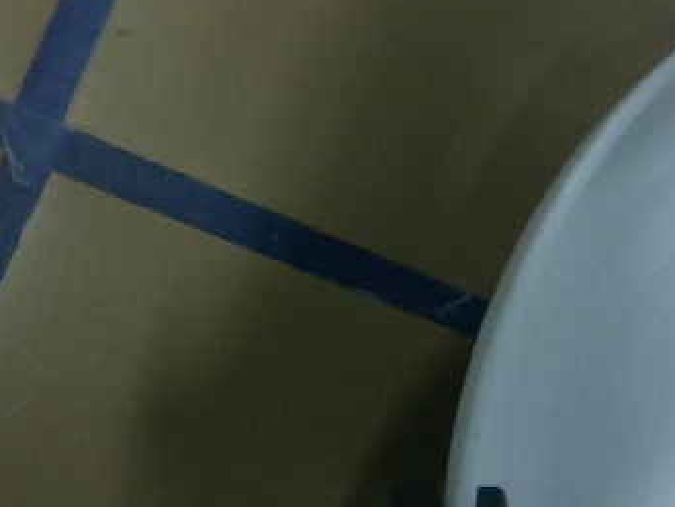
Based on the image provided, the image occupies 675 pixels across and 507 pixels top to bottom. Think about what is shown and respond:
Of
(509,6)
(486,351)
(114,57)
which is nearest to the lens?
(486,351)

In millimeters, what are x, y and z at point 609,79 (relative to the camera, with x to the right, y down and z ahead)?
(69, -44, 227)

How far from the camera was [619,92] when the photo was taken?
228mm

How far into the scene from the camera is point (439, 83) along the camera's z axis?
21.3cm

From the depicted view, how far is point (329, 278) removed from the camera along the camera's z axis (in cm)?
21.3

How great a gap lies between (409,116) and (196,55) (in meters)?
0.051

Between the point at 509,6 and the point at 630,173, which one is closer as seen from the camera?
the point at 630,173

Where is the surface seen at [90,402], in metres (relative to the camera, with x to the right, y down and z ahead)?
(-0.054, 0.032, 0.202)

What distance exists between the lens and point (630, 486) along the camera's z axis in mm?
193

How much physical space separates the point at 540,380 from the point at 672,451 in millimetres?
41

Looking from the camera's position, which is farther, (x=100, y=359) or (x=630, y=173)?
(x=100, y=359)

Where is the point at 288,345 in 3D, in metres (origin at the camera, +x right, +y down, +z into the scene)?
(-0.011, 0.021, 0.213)

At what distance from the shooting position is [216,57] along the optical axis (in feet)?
0.647

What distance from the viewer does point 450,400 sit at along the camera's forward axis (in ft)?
0.748

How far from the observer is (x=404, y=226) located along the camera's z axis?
0.216m

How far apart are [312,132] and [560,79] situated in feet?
0.214

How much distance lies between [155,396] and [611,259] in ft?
0.340

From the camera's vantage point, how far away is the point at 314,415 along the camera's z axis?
0.218 m

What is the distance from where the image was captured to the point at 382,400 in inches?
8.76

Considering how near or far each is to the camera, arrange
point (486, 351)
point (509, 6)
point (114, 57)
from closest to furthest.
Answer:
point (486, 351), point (114, 57), point (509, 6)

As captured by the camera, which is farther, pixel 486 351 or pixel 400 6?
pixel 400 6
